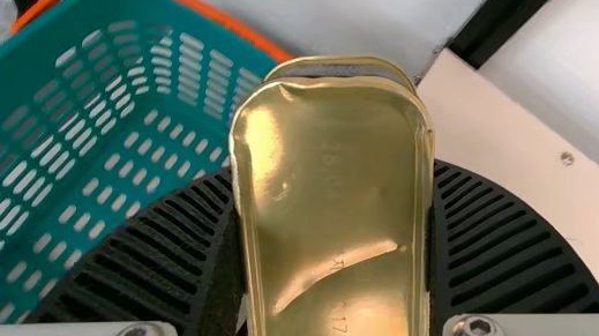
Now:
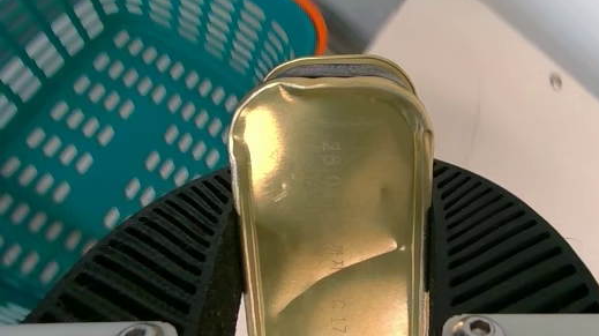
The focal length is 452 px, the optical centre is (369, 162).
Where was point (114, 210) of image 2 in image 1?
hidden
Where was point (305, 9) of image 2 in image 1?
hidden
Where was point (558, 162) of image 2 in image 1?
[572, 239]
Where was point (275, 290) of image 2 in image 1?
moved
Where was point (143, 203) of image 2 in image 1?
hidden
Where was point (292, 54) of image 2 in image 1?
hidden
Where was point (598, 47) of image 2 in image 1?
out of view
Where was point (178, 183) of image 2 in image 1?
hidden
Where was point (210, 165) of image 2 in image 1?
hidden
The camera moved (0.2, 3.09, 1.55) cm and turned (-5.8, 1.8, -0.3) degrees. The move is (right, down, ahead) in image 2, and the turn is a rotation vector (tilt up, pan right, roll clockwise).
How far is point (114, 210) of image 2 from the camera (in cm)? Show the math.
Match in image 1: hidden, so can't triangulate
Depth ≈ 47.4 cm
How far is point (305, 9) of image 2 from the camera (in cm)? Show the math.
Match in image 1: hidden, so can't triangulate
Depth ≈ 40.5 cm
